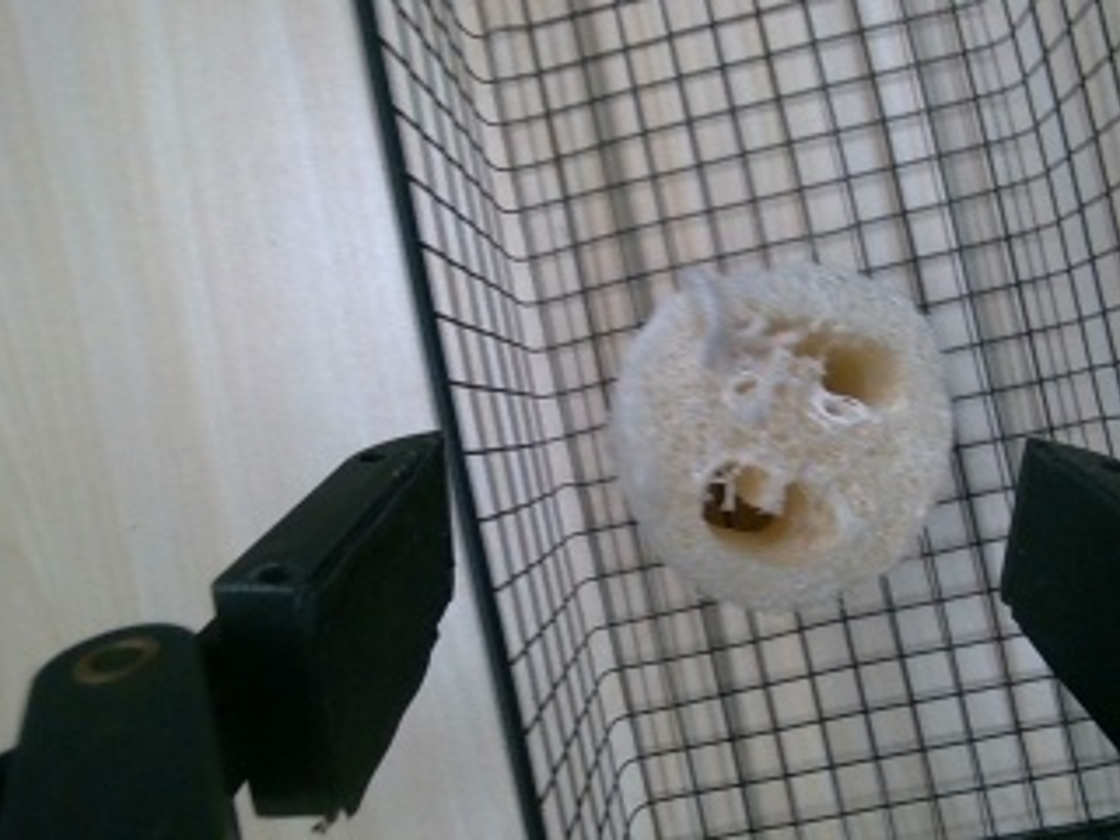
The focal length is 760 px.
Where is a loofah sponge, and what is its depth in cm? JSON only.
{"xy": [782, 397], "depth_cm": 12.9}
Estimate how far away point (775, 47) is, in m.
0.211
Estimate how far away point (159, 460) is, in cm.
22.6
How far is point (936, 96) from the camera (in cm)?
20.8
